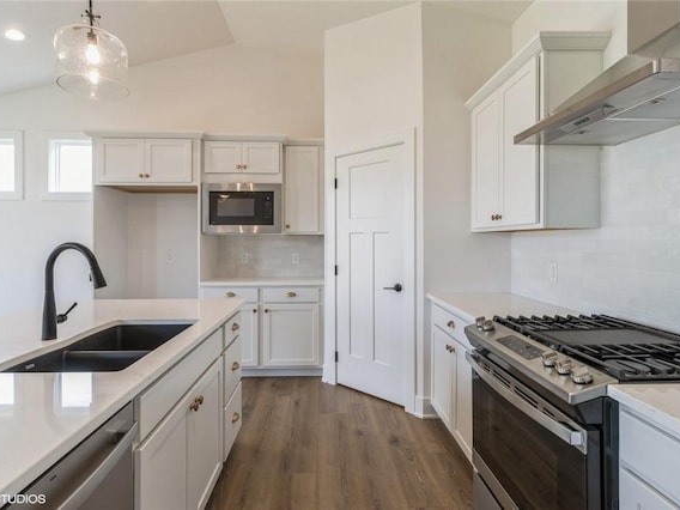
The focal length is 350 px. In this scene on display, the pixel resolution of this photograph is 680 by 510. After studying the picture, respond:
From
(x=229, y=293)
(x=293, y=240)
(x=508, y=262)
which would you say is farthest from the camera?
(x=293, y=240)

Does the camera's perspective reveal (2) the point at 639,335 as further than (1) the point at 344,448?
No

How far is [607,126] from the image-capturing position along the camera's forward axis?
146 cm

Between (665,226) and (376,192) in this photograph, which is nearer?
(665,226)

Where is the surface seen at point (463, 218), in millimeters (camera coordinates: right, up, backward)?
(953, 282, -2730)

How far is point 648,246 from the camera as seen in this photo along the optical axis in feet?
5.14

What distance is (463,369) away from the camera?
204 cm

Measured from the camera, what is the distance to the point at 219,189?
3.47 meters

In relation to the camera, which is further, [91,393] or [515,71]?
[515,71]

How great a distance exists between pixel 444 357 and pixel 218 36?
12.5 feet

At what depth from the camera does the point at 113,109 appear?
381 centimetres

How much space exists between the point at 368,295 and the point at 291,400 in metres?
1.11

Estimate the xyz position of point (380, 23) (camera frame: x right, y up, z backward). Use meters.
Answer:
(0.33, 1.94, -2.94)

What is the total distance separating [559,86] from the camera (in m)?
1.84

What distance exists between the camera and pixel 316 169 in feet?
11.9

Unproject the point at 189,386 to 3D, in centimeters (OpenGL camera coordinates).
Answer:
(-61, -53, -138)

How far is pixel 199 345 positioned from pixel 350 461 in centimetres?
126

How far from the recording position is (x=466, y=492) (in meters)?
1.87

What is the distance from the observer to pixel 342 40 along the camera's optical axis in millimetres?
3151

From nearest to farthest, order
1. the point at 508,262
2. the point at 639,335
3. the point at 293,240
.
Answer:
the point at 639,335 → the point at 508,262 → the point at 293,240

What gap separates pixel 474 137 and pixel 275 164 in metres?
1.88

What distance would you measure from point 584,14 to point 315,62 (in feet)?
8.74

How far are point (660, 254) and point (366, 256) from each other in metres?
1.88
